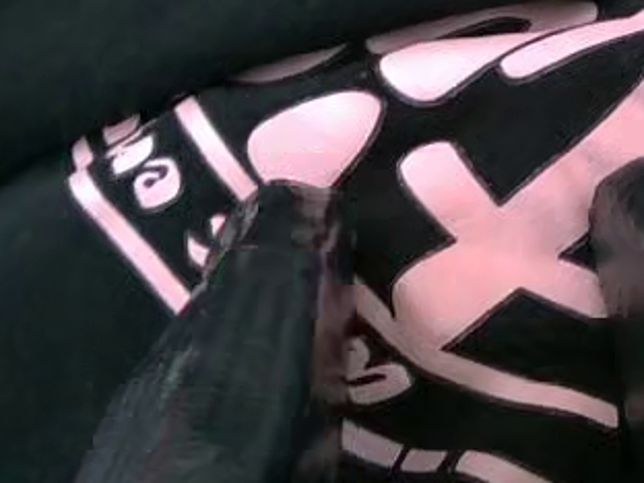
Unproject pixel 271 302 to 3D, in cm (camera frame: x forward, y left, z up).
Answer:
(6.8, 0.4, -0.5)

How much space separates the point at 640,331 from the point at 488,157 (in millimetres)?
30

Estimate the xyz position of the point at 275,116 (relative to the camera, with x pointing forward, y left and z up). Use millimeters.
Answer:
(105, 6, 16)

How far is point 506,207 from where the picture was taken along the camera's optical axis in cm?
10.0

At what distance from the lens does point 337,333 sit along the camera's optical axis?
0.272 ft

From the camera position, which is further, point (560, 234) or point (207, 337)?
point (560, 234)

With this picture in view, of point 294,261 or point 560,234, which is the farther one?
point 560,234

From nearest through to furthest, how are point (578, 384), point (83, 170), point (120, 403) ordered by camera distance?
point (120, 403) → point (578, 384) → point (83, 170)

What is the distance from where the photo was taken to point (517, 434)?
0.09 metres

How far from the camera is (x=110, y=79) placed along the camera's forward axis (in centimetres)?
12.5

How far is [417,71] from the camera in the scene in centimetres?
10.1

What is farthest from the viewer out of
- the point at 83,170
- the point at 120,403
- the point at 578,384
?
the point at 83,170

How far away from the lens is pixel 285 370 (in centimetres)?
6.3

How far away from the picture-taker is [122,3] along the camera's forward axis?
125 millimetres

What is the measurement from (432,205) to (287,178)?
18 mm

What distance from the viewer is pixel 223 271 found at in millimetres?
75

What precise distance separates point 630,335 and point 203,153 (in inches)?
2.22

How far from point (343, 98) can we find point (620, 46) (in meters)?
0.03

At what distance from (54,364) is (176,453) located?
0.180ft

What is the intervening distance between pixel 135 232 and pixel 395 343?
0.04m

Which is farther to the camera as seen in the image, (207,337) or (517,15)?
(517,15)

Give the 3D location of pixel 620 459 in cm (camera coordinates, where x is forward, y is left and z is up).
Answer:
(8.7, -3.1, -2.2)

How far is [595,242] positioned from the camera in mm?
92
